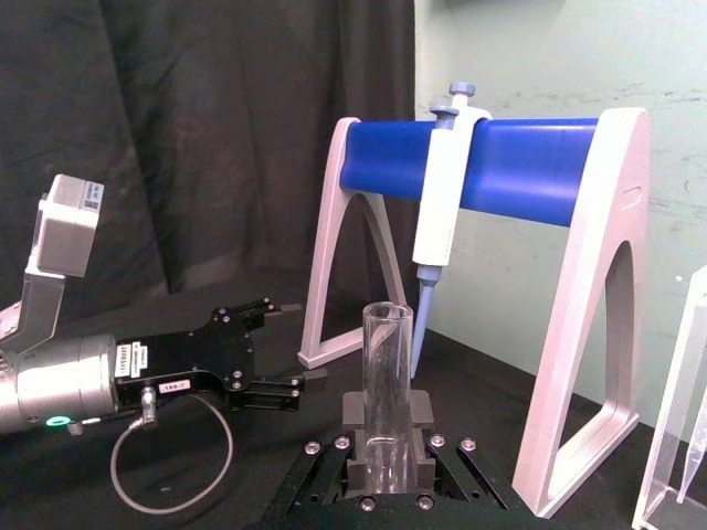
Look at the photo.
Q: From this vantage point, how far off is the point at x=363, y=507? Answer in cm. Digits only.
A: 9.7
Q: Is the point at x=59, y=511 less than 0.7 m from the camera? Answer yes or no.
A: Yes
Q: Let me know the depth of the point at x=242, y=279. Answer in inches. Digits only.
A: 30.8
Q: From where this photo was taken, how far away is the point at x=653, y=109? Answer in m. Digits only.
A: 0.574
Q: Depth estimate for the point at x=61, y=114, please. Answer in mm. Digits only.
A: 568
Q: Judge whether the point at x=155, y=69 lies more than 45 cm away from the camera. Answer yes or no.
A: Yes
